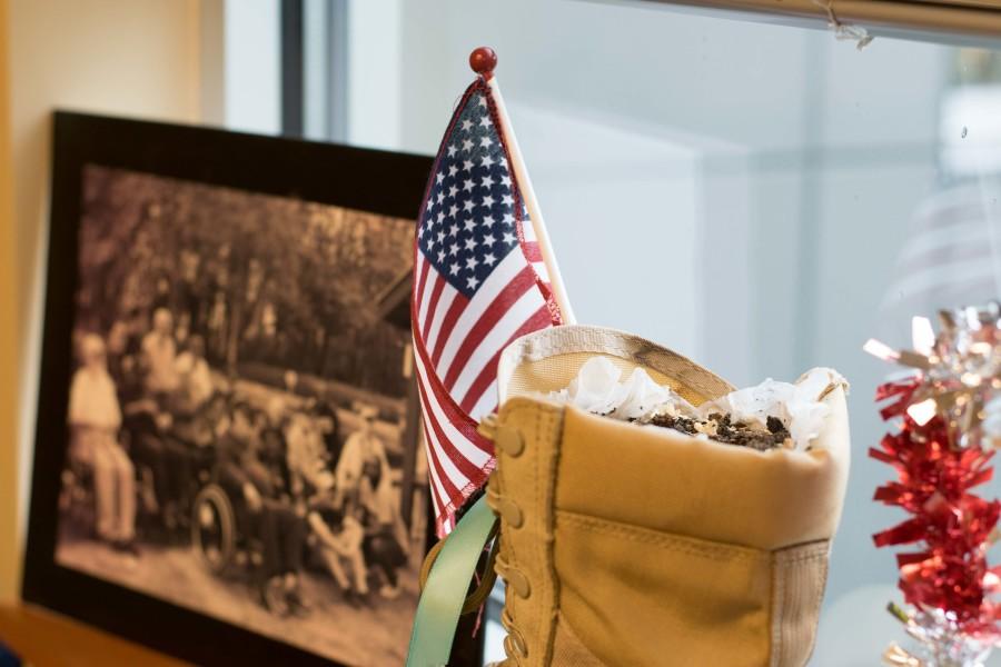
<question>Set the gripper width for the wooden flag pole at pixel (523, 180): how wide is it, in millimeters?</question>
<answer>About 5 millimeters across.</answer>
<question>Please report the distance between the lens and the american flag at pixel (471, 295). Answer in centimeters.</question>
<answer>It's roughly 79.3 centimeters from the lens.</answer>
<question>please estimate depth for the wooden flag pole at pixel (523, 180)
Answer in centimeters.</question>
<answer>It's roughly 80.2 centimeters from the lens.</answer>
